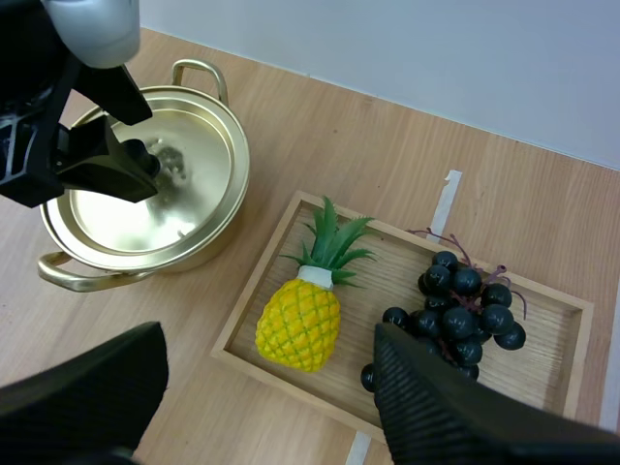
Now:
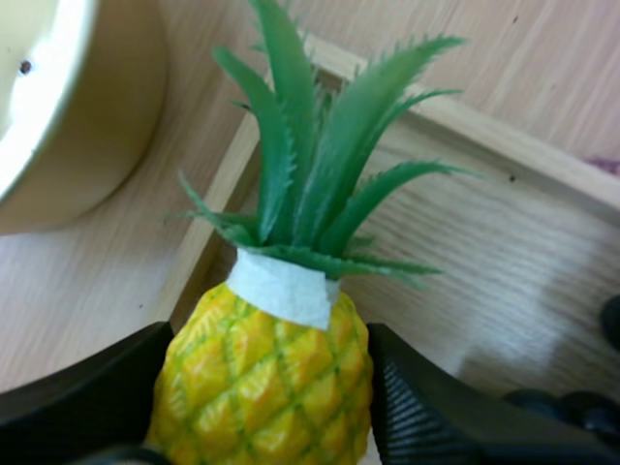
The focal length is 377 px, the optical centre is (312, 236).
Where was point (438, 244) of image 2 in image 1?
[357, 264]
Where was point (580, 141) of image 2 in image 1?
[407, 227]
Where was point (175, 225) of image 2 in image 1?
[245, 267]
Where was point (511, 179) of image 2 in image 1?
[382, 239]
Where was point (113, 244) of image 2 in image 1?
[215, 277]
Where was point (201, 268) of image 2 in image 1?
[263, 277]
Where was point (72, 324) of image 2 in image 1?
[191, 315]
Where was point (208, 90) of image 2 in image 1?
[261, 212]
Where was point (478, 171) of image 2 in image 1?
[369, 237]
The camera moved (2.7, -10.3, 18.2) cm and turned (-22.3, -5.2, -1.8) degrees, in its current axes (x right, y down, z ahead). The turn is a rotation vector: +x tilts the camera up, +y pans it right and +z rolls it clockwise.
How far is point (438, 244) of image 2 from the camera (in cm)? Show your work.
Same point in image 1: (357, 264)
Lens distortion: small
Corrected for the turn = (357, 264) rotated by (22.3, 5.2, 1.8) degrees = (397, 114)
Parallax in y = 114 − 244 = -130 px
Pixels from centre = 114 − 236 = -122 px
Depth = (focal length × move down − pixels from centre × move ahead) / parallax = (377 × (-10.3) − (-122) × 18.2) / (-130) = (-3883.1 − (-2220.4)) / (-130) = -1662.7 / (-130) = 12.8 cm
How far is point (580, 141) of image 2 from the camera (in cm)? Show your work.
Same point in image 1: (407, 227)
Lens distortion: small
Corrected for the turn = (407, 227) rotated by (22.3, 5.2, 1.8) degrees = (458, 72)
Parallax in x = 458 − 580 = -122 px
Pixels from centre = 458 − 312 = 146 px
Depth = (focal length × move right − pixels from centre × move ahead) / parallax = (377 × 2.7 − 146 × 18.2) / (-122) = (1017.9 − 2657.2) / (-122) = -1639.3 / (-122) = 13.4 cm
